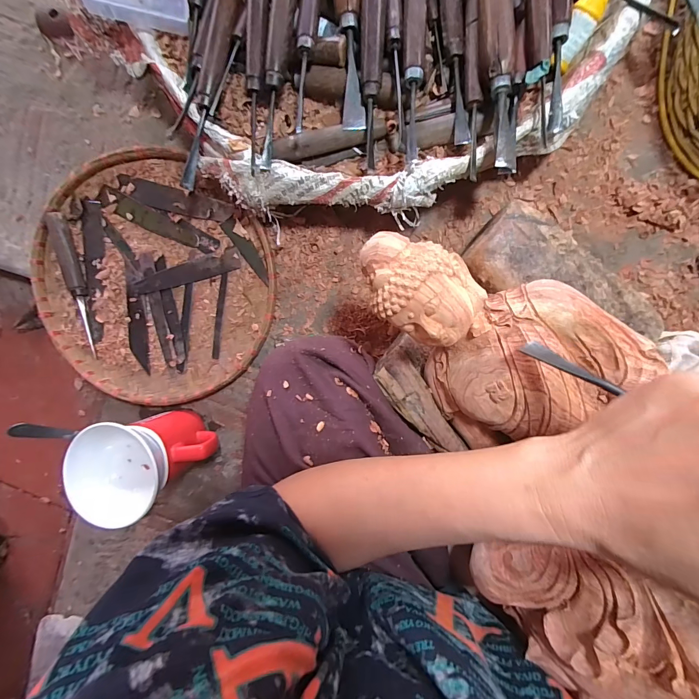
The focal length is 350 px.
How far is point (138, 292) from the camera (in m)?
0.400
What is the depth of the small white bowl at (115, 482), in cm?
35.3
